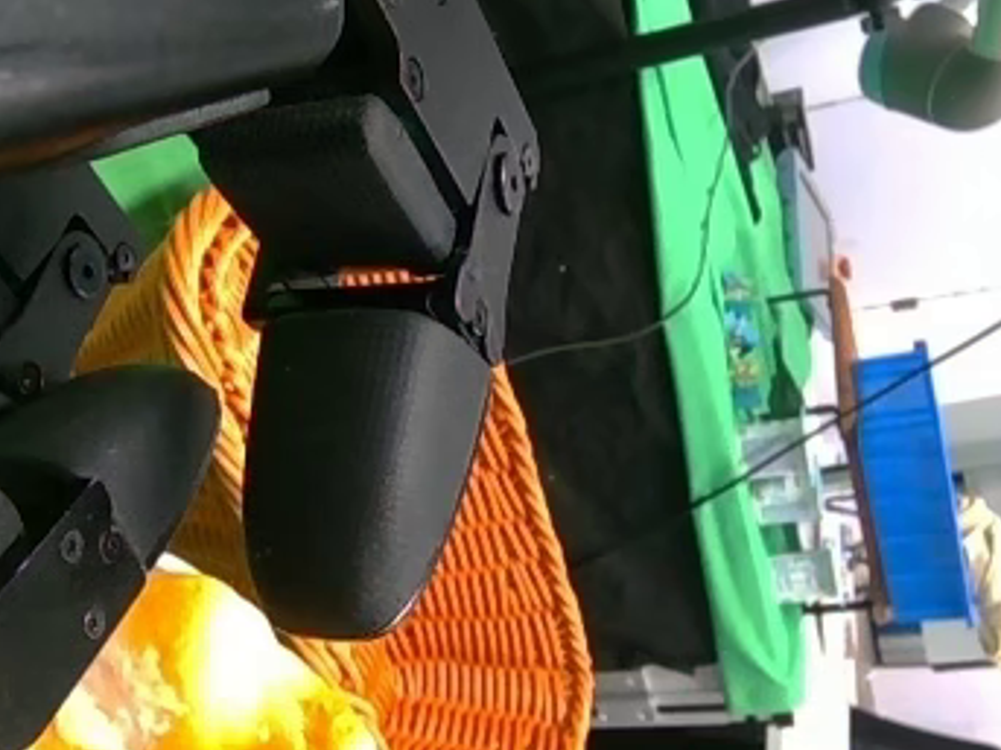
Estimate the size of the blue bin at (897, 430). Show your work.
True size ≈ 26.1 cm
Edges: (887, 357), (933, 621)
Size in pixels = √((933 - 887)² + (621 - 357)²) = 268 px
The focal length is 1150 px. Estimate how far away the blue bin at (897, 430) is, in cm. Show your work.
Depth = focal length × true size / size in pixels = 1150 × 26.1 / 268 = 112.0 cm
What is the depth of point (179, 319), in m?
0.304
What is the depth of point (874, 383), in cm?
111.8
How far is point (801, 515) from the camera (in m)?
1.071
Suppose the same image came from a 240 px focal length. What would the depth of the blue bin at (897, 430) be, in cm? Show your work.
Depth = focal length × true size / size in pixels = 240 × 26.1 / 268 = 23.4 cm
